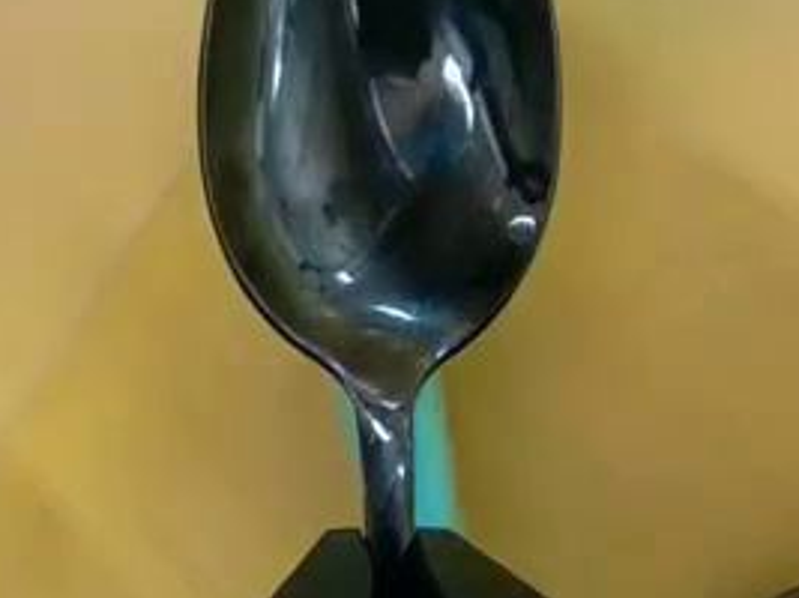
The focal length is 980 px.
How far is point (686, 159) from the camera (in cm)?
14.0
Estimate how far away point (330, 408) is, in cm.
16.1
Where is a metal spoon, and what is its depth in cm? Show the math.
Location: (381, 130)
Endpoints: (213, 225), (543, 225)
Apparent span = 543 - 213 = 330 px
Real span: about 3.5 cm
Distance = focal length * real span / apparent span = 980 * 3.5 / 330 = 10.4 cm
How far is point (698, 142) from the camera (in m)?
0.140
